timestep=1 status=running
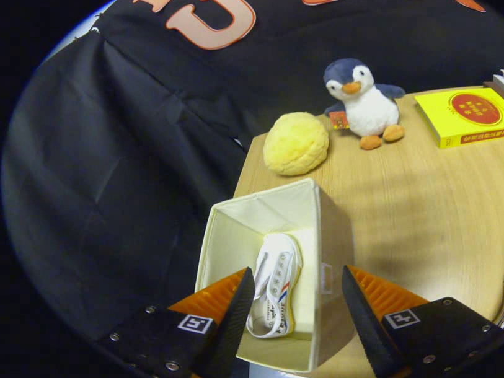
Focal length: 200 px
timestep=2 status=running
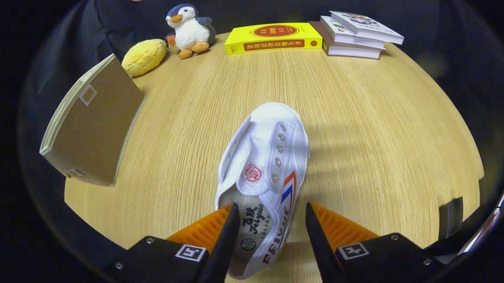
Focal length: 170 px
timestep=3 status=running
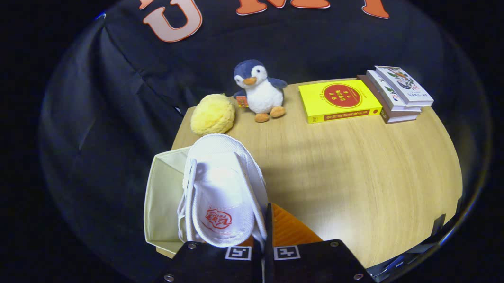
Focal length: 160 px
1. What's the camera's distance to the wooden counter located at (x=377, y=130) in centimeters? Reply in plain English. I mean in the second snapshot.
Along the camera's viewing axis, the wooden counter located at (x=377, y=130) is 22.7 cm out.
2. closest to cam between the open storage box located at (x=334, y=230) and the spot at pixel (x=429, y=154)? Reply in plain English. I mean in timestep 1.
Between the open storage box located at (x=334, y=230) and the spot at pixel (x=429, y=154), the lens is nearest to the open storage box located at (x=334, y=230).
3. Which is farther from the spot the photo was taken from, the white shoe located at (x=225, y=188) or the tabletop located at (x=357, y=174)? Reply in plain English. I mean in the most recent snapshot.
Of the white shoe located at (x=225, y=188) and the tabletop located at (x=357, y=174), the more remote from the camera is the tabletop.
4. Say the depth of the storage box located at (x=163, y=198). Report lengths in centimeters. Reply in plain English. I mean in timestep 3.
The estimated depth of the storage box located at (x=163, y=198) from the camera is 32.3 cm.
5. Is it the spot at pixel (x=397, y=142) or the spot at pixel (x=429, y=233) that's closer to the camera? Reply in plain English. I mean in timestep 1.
For the spot at pixel (x=397, y=142) versus the spot at pixel (x=429, y=233), closer to the camera is the spot at pixel (x=429, y=233).
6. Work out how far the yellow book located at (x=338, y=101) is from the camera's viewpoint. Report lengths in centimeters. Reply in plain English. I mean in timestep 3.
From where the picture was taken, the yellow book located at (x=338, y=101) is about 42.2 cm away.
